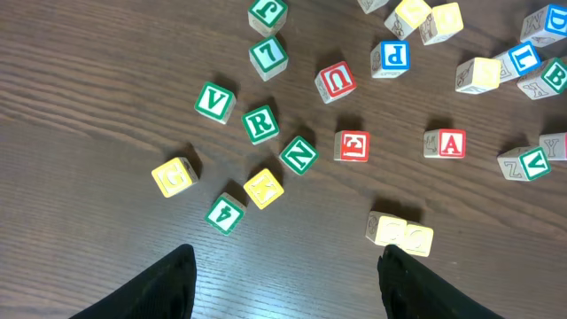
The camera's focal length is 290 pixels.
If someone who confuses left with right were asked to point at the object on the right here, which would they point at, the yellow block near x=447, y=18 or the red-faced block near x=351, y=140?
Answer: The red-faced block
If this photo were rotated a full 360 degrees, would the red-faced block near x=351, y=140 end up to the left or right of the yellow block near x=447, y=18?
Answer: Left
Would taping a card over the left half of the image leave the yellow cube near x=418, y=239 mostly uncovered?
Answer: Yes
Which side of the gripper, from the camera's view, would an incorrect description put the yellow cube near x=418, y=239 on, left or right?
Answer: Left
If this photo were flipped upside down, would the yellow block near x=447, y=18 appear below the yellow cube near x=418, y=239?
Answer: Yes
